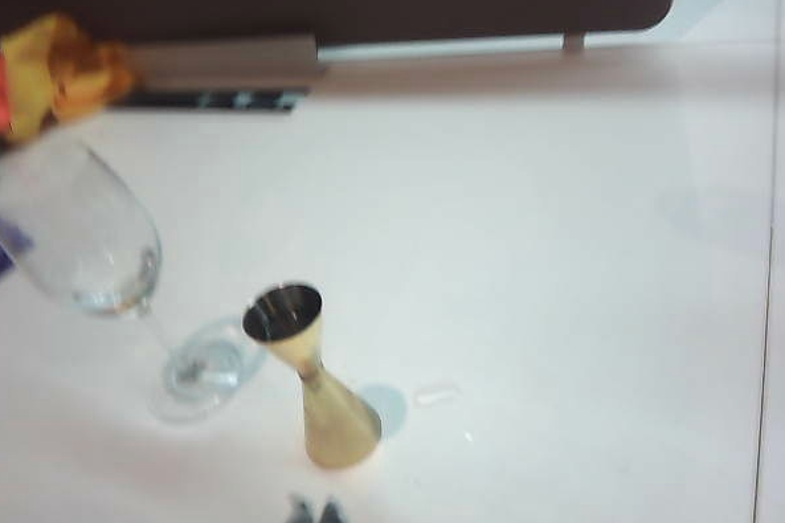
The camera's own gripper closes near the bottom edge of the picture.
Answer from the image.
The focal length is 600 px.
**my fingertips and the jigger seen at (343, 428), less than 40 cm apart? Yes or no?**
yes

